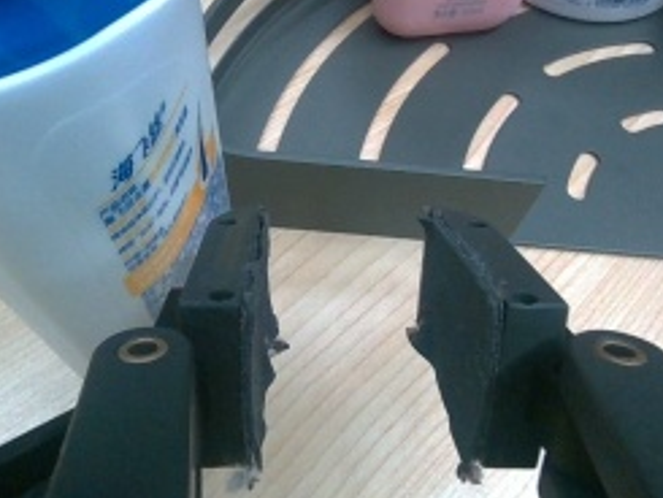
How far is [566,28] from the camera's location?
0.278 m

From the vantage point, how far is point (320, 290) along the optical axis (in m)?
0.206

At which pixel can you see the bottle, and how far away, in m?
[44,158], 0.065 m

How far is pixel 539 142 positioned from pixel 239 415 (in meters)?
0.203

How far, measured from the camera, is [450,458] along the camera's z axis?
0.597ft

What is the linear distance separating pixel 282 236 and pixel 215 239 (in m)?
0.123

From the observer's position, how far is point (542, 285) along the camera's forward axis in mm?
82

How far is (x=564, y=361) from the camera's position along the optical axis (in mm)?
75

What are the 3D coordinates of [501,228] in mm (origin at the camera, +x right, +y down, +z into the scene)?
(59, -7, 208)

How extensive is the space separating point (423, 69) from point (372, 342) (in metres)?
0.130

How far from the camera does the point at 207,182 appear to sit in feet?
0.297

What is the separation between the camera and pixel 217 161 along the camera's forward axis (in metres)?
0.101

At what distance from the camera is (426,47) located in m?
0.267

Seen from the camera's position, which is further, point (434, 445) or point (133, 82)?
point (434, 445)

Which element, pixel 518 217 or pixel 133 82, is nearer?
pixel 133 82

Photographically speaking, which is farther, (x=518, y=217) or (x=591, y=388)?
(x=518, y=217)

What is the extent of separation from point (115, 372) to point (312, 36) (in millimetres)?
228

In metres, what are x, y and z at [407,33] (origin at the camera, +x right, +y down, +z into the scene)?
(0.033, -0.095, 0.260)
